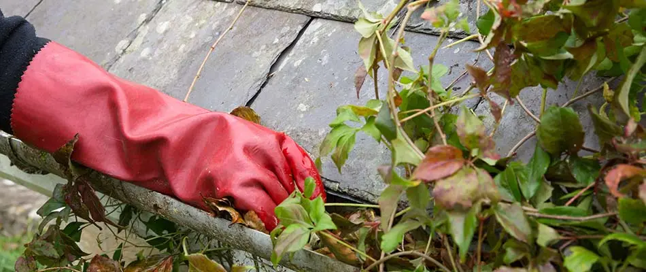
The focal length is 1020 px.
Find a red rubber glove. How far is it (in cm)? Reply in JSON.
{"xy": [155, 137], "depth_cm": 114.8}
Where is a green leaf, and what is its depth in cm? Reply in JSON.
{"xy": [534, 172], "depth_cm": 93.6}
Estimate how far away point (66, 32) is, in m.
1.623
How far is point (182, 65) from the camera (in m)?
1.446
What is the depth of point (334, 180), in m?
1.168
